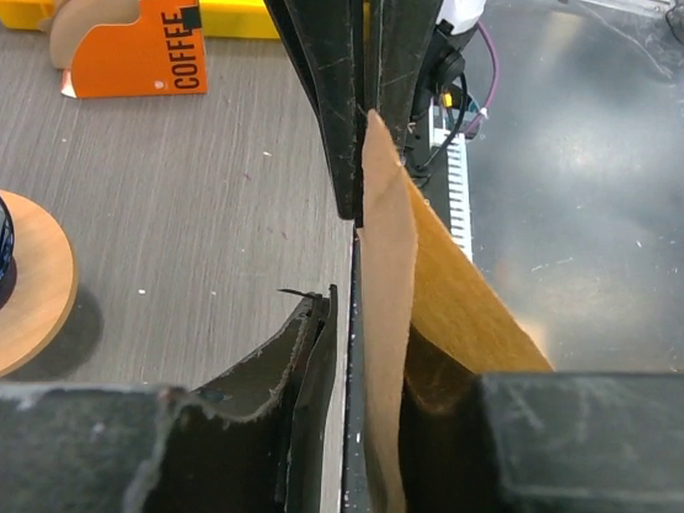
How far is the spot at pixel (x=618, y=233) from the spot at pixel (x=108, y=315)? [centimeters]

roughly 56 centimeters

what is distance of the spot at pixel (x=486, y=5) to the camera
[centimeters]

roughly 66 centimeters

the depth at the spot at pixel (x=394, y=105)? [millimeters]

roughly 104 millimeters

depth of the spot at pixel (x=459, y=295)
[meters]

roughly 0.11 meters

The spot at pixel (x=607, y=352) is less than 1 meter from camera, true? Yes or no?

yes

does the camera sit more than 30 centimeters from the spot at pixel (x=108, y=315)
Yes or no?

yes

